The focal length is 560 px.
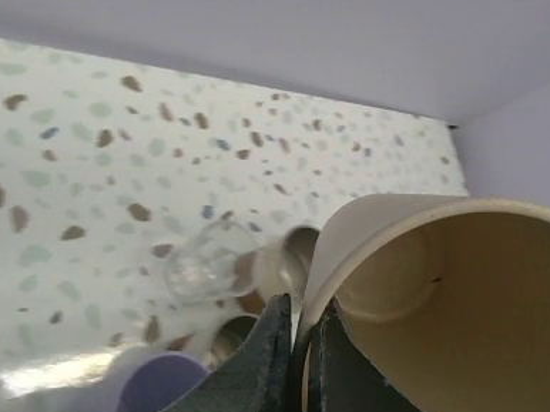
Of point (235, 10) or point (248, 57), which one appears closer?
point (235, 10)

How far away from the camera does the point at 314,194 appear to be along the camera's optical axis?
65.5 centimetres

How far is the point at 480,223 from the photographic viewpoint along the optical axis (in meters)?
0.176

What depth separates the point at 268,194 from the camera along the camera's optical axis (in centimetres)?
60.6

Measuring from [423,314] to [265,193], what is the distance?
1.325 feet

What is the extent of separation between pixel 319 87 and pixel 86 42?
0.297 metres

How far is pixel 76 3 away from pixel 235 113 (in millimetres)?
200

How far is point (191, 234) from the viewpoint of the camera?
525 mm

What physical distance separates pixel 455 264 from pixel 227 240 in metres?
0.365

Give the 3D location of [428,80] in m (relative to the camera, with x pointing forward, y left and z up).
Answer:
(0.766, -0.216, 0.177)

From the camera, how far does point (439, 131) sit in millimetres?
918

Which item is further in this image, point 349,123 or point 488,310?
point 349,123

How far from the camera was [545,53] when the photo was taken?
0.757 m

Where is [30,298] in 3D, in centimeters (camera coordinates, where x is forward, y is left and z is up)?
(41.7, 17.3, -6.6)

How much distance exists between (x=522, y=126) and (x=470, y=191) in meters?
0.145

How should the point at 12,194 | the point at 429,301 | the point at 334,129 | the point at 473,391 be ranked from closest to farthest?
1. the point at 473,391
2. the point at 429,301
3. the point at 12,194
4. the point at 334,129

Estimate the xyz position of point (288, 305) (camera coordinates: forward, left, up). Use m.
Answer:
(0.133, -0.003, -0.024)

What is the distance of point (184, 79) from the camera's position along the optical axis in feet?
1.910

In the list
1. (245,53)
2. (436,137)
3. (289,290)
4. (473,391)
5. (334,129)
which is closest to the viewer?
(473,391)

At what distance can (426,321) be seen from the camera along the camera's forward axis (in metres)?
0.207

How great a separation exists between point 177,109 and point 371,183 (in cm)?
29.1

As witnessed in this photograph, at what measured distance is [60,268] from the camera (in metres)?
0.438

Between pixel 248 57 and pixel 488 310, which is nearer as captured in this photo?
pixel 488 310
